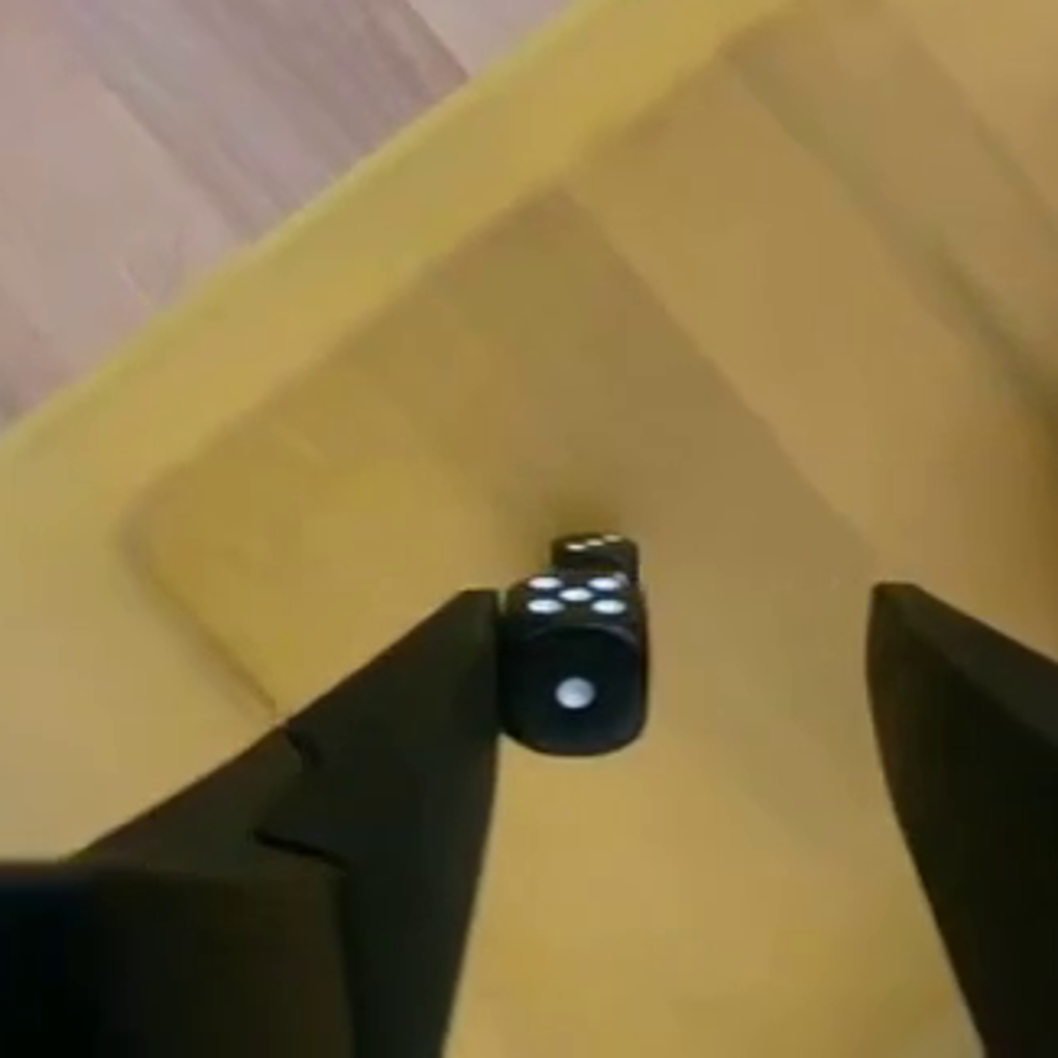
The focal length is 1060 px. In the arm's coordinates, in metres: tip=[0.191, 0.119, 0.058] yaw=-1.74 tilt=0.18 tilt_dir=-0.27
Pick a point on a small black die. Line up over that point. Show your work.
Small black die: pixel (572, 657)
Spot straight below the gripper: (664, 499)
Gap right in the picture: about -0.014 m
Gap up in the picture: about 0.003 m
Picture right, in the arm's axes = (cos(yaw), sin(yaw)) = (cos(-1.74), sin(-1.74)) = (-0.168, -0.986)
Picture up, in the arm's axes = (-sin(yaw), cos(yaw)) = (0.986, -0.168)
Move = gap right * picture right + gap up * picture up = -0.014 * (-0.168, -0.986) + 0.003 * (0.986, -0.168) = (0.005, 0.013) m
New position = tip + move = (0.191, 0.119) + (0.005, 0.013) = (0.196, 0.132) m
Length of the move = sqrt(0.005^2 + 0.013^2) = 0.014 m
Lined up to begin with (within 0.02 m)? 0.014 < 0.02, so yes
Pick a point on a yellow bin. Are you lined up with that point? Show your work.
Yellow bin: pixel (718, 300)
Spot straight below the gripper: (664, 499)
Gap right in the picture: about 0.009 m
Gap up in the picture: about 0.033 m
Picture right, in the arm's axes = (cos(yaw), sin(yaw)) = (cos(-1.74), sin(-1.74)) = (-0.168, -0.986)
Picture up, in the arm's axes = (-sin(yaw), cos(yaw)) = (0.986, -0.168)
Move = gap right * picture right + gap up * picture up = 0.009 * (-0.168, -0.986) + 0.033 * (0.986, -0.168) = (0.031, -0.014) m
New position = tip + move = (0.191, 0.119) + (0.031, -0.014) = (0.222, 0.105) m
Length of the move = sqrt(0.031^2 + (-0.014)^2) = 0.034 m
Lined up (within 0.02 m)? 0.034 >= 0.02, so no
